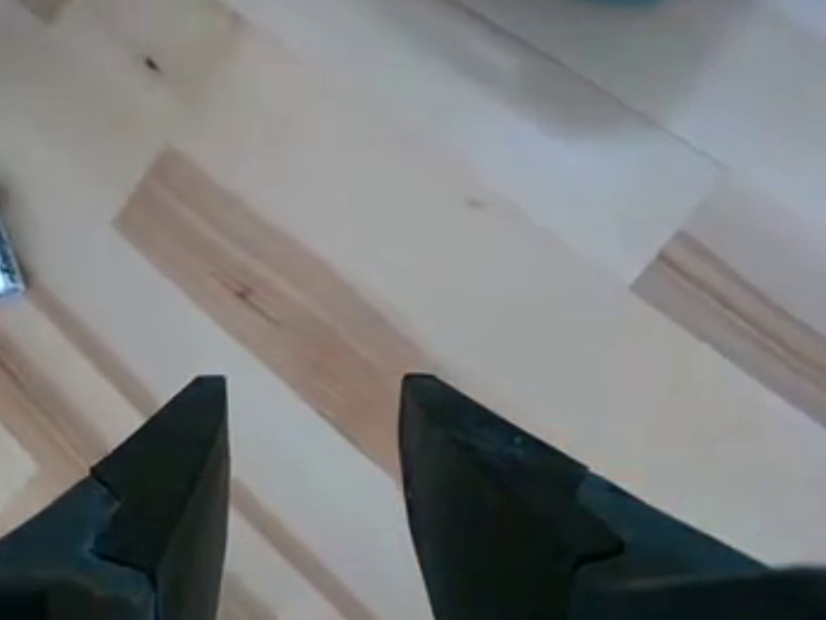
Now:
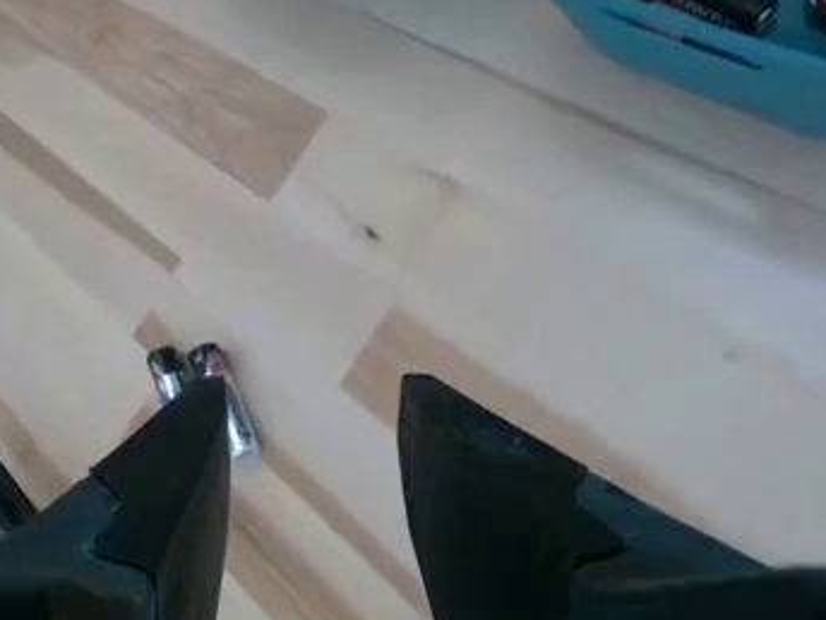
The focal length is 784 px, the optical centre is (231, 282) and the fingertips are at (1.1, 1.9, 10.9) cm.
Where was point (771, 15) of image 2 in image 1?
out of view
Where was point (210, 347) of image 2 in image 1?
out of view
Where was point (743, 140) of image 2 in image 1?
out of view
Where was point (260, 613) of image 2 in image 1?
[20, 452]
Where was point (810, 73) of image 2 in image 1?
out of view
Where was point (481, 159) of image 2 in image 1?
out of view
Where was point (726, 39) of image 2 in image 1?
out of view
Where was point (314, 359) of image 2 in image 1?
[85, 196]
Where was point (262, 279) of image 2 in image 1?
[37, 109]
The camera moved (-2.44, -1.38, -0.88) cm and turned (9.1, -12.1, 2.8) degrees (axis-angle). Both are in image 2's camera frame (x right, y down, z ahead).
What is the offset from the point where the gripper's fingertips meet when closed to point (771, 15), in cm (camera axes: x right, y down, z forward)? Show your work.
Match in image 1: out of view, so can't triangulate
Estimated depth ≈ 23.7 cm
Right of the camera ≈ 16.6 cm
Down from the camera ≈ -8.2 cm
From the fingertips = (right, down, depth) - fingertips = (16.6, -8.2, 23.7) - (1.1, 1.9, 10.9) = (15.5, -10.1, 12.8) cm
Would the fingertips close on that exact spot? no
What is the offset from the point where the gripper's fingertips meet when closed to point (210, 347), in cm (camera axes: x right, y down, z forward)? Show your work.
Match in image 1: out of view, so can't triangulate
Estimated depth ≈ 33.0 cm
Right of the camera = (x - centre x) × depth / focal length = (210 - 231) × 33.0 / 784 = -0.9 cm
Down from the camera = (y - centre y) × depth / focal length = (347 - 282) × 33.0 / 784 = 2.7 cm
From the fingertips = (right, down, depth) - fingertips = (-0.9, 2.7, 33.0) - (1.1, 1.9, 10.9) = (-2.0, 0.8, 22.1) cm
Would the fingertips close on that exact spot? no
